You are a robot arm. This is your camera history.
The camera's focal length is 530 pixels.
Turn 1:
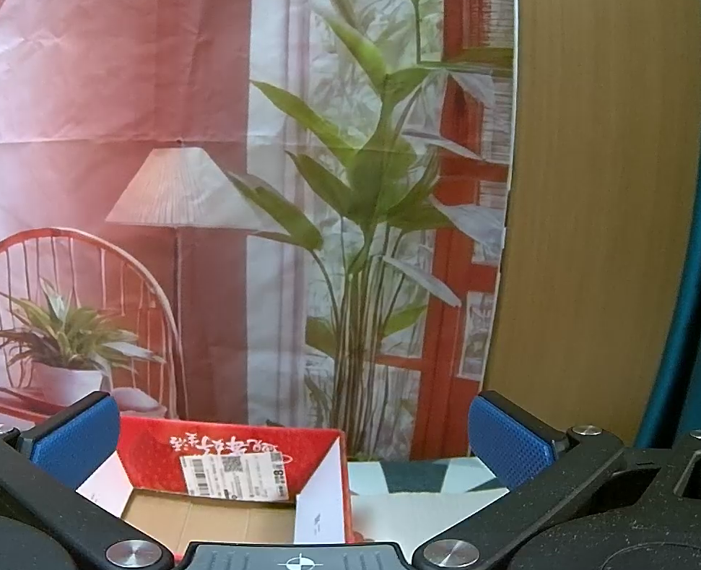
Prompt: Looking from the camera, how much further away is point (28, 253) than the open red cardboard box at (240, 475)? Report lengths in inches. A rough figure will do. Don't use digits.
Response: six inches

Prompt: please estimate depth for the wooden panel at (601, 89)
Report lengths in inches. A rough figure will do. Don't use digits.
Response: twenty-seven inches

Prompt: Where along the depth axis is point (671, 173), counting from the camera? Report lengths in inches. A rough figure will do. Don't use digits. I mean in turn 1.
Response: twenty-five inches

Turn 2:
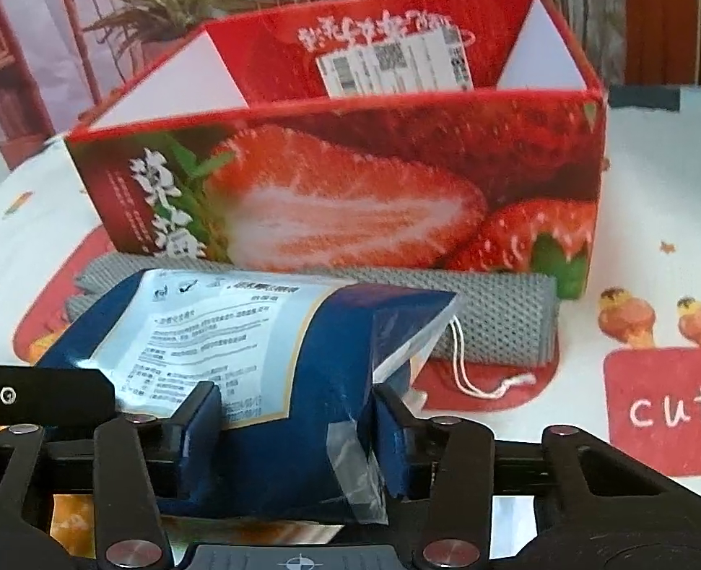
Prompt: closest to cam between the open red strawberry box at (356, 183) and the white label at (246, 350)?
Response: the white label

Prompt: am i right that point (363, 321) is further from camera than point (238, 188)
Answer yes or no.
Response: no

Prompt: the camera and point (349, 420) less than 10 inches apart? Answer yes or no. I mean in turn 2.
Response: yes

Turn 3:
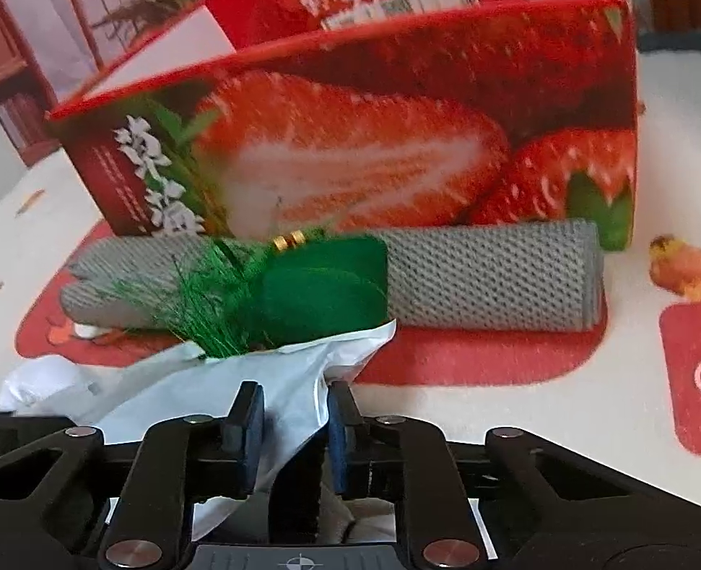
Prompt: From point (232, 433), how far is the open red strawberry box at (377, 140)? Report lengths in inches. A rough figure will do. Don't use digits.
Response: seven inches

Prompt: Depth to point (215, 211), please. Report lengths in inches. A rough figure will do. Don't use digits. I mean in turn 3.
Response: eleven inches

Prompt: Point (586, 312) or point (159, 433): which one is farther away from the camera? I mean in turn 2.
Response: point (586, 312)

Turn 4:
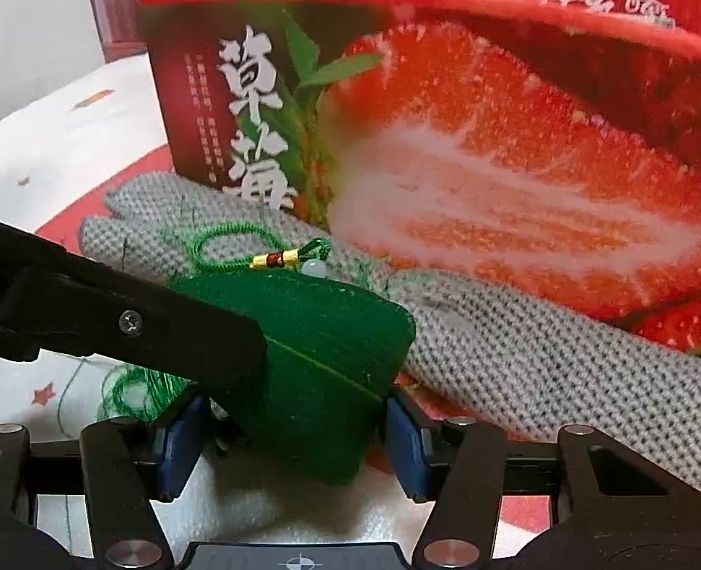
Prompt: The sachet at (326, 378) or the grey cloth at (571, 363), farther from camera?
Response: the grey cloth

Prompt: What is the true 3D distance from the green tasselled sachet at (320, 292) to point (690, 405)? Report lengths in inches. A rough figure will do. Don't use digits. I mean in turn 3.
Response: six inches

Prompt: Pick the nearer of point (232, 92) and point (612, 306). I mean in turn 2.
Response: point (612, 306)

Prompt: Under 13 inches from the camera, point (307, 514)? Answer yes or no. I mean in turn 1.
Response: no

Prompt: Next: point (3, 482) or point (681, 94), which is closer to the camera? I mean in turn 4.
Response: point (3, 482)

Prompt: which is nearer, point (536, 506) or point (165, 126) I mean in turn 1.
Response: point (536, 506)

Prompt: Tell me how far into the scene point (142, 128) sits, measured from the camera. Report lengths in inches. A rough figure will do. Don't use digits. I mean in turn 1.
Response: twenty-nine inches

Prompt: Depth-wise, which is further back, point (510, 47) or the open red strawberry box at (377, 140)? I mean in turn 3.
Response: the open red strawberry box at (377, 140)

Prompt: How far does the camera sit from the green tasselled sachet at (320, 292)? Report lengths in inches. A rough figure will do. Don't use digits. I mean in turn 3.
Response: eight inches

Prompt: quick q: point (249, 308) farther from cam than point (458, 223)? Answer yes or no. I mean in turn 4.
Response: no

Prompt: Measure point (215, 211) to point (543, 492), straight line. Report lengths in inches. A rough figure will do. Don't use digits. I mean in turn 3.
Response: ten inches

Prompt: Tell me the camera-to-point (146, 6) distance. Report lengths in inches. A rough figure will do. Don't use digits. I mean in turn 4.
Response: eight inches

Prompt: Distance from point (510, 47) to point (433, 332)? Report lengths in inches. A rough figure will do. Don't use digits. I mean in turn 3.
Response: five inches

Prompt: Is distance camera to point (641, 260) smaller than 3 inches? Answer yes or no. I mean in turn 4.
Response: no

